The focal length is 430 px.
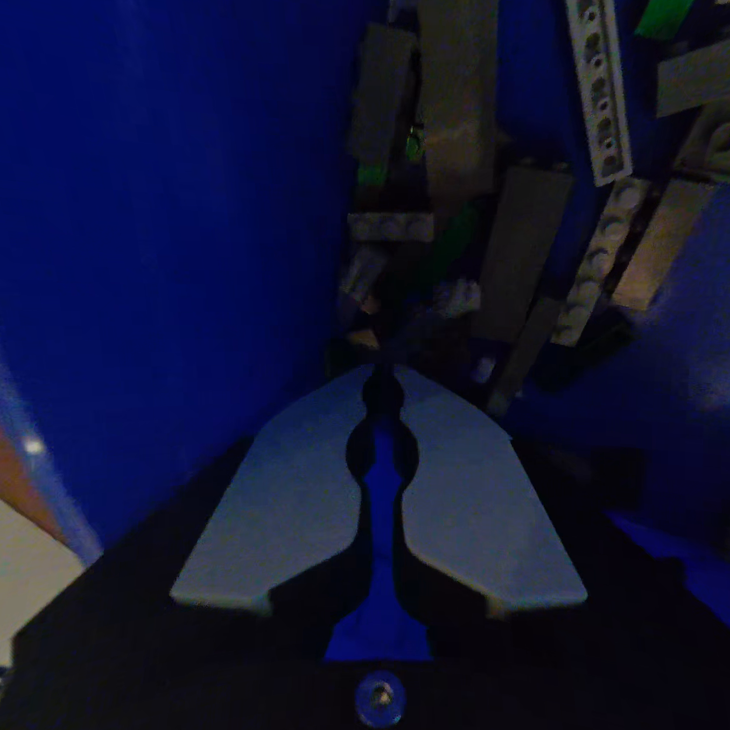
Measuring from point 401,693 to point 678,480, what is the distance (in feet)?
0.516

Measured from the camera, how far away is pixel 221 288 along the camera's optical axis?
82 millimetres

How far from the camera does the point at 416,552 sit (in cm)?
6.7

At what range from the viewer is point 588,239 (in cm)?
11.8

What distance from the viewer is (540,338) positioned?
13.1cm

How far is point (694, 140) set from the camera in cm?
9.6

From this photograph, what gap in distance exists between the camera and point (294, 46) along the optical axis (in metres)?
0.077

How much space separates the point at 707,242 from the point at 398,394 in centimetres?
8.9

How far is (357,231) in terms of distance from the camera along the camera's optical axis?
0.416 ft

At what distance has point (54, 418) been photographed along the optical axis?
0.191 ft

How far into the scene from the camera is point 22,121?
43mm

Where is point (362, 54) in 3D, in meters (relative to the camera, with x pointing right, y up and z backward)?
(0.000, 0.063, -0.095)

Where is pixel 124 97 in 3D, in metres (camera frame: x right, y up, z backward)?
(-0.026, 0.028, -0.051)

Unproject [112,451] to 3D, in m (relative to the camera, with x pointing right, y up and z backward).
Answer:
(-0.040, -0.014, -0.071)

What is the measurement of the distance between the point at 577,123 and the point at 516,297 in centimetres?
4.4

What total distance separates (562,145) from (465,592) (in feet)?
0.344
